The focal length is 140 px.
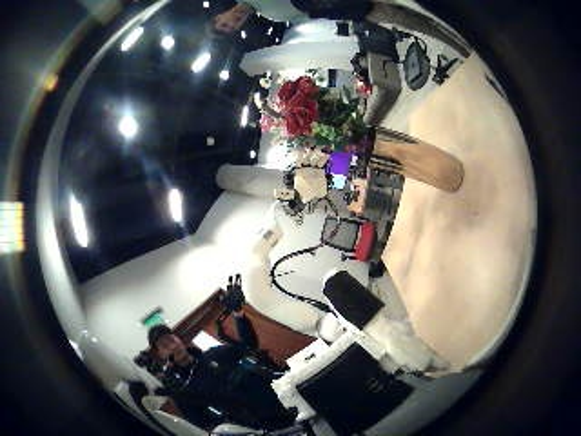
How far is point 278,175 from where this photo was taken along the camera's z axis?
2.511 m

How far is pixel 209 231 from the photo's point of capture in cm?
260.5

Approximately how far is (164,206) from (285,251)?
2.560 m

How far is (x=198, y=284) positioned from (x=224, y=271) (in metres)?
0.434

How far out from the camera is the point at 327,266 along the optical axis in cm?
222.1

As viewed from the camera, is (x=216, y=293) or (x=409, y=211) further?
(x=216, y=293)

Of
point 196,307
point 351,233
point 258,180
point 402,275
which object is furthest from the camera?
point 258,180

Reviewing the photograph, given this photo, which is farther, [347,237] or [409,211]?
[347,237]

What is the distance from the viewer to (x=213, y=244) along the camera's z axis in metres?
2.429

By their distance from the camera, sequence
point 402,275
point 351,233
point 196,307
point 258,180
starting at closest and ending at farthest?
point 402,275, point 196,307, point 351,233, point 258,180

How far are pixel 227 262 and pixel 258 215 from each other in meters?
1.094

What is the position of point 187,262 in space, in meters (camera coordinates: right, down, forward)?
(-1.661, 0.809, 1.955)

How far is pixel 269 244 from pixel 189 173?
117.55 inches

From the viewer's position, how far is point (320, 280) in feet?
6.624

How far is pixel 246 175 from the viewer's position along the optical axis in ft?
8.752

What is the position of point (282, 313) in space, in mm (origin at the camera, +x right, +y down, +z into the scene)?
(-12, 304, 370)

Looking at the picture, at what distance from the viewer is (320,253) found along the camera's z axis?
2.398 meters

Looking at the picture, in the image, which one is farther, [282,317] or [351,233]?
[351,233]

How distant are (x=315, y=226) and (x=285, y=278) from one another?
4.021ft

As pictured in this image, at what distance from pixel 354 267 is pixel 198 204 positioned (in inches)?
141.36

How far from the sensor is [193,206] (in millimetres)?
2832

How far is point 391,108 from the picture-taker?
5.404 ft

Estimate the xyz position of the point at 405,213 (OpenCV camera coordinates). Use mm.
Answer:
(472, -5, 436)
